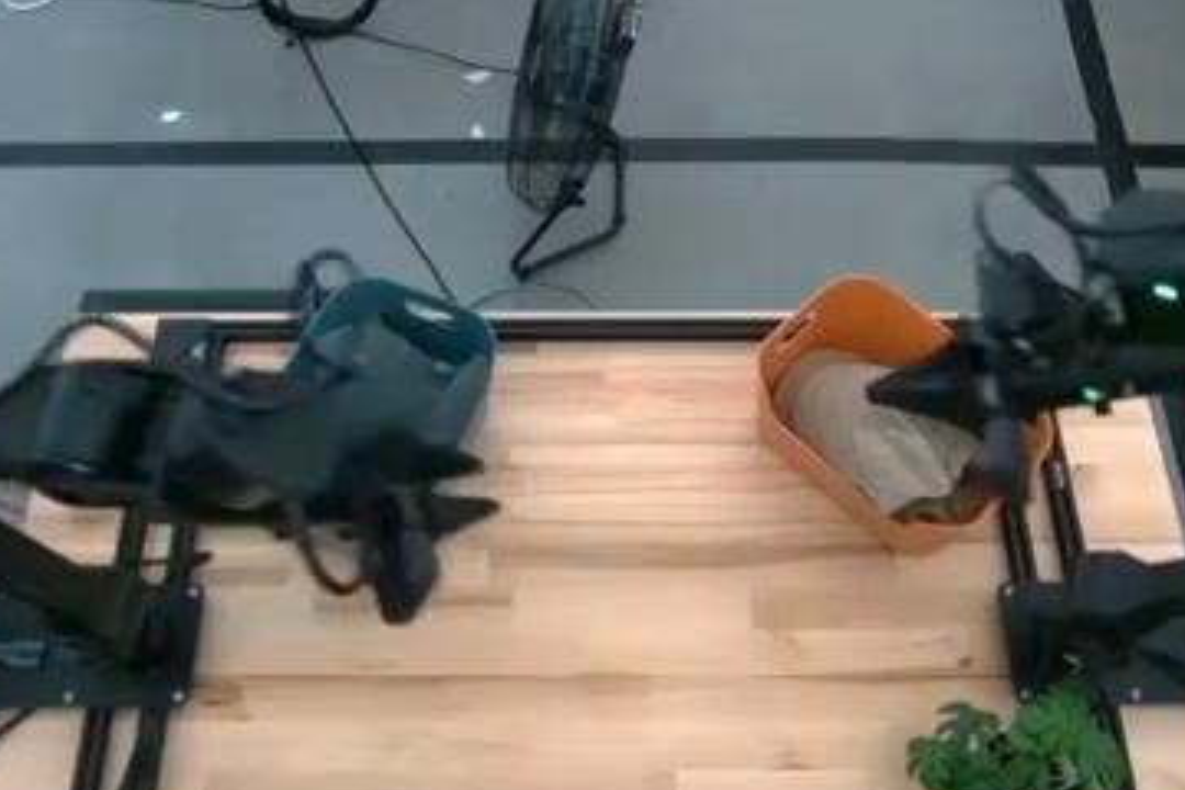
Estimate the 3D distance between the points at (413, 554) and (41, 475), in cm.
19.5
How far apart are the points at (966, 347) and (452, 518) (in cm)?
34.5
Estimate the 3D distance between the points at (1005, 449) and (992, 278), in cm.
10.2
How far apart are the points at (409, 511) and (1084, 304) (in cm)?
42.8
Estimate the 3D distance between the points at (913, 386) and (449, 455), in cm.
30.7
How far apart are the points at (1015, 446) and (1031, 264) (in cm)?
10.8
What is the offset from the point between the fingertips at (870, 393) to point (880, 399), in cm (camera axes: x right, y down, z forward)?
0.5, 0.5, -0.5
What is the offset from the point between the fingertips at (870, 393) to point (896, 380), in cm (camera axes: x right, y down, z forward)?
1.4, -0.8, -1.3
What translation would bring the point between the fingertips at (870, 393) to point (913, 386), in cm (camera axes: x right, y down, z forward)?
2.0, -0.2, -2.8
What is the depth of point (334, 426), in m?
0.604
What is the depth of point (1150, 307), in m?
0.569
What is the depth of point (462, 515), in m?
0.661
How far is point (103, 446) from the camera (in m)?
0.540
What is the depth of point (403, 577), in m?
0.587
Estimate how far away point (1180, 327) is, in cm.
57.4
